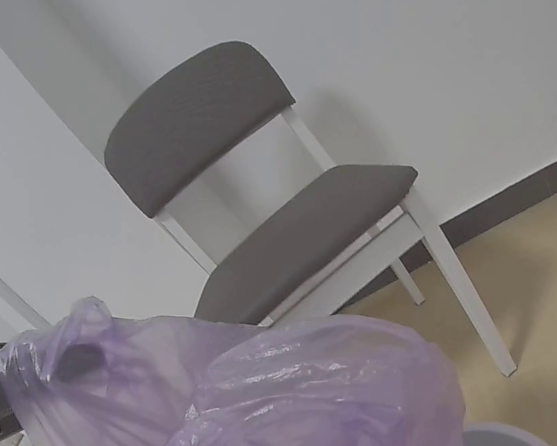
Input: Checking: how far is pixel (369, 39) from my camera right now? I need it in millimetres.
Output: 813 mm
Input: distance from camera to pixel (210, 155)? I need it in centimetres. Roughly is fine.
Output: 74 cm
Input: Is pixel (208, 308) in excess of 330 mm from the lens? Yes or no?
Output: Yes
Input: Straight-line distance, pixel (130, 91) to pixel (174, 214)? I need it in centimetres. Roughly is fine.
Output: 44 cm
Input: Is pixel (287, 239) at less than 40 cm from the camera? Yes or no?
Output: No
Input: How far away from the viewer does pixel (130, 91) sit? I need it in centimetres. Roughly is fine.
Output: 98 cm
